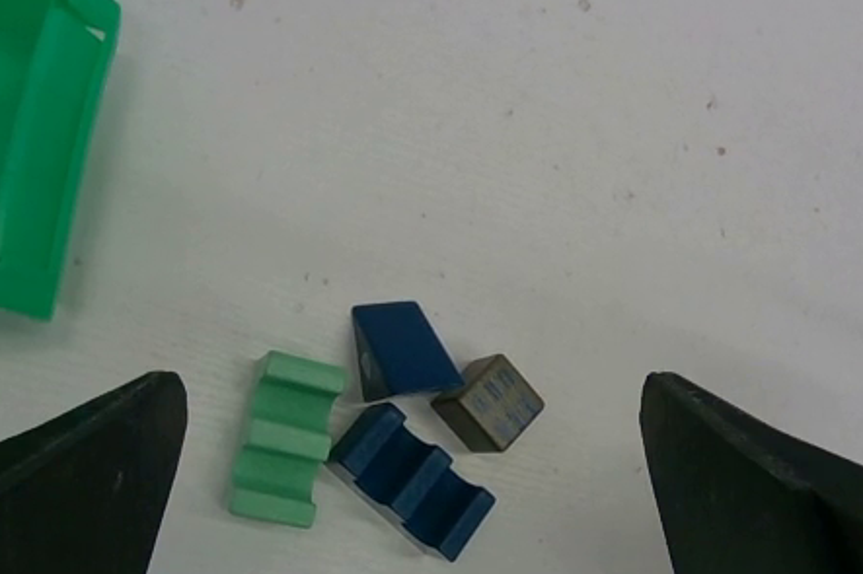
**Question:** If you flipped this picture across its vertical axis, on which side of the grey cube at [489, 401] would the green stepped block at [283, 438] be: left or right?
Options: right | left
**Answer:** right

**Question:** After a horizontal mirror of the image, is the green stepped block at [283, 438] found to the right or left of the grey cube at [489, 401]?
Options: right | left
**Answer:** right

